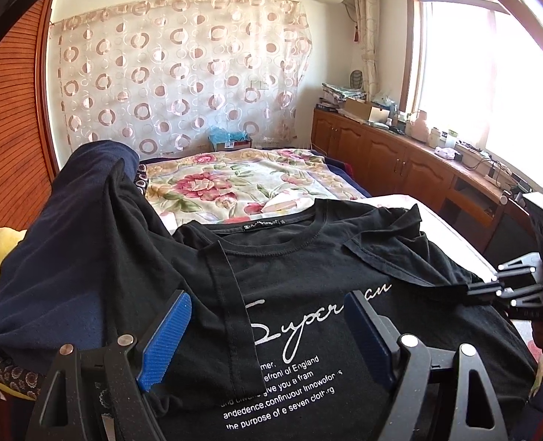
Between the floral bedspread located at x=235, y=186 and the point at x=196, y=275, the more distant from the lens is the floral bedspread located at x=235, y=186.
Between the point at x=287, y=361 and the point at x=320, y=142, the more distant from the lens is the point at x=320, y=142.
Between the point at x=356, y=131 and the point at x=181, y=241, the more distant from the lens is the point at x=356, y=131.
Between the point at x=427, y=107 and the point at x=263, y=269, the more distant from the lens is the point at x=427, y=107.
A string stretched from the floral bedspread located at x=235, y=186 to the point at x=181, y=241 would measure 747 millimetres.
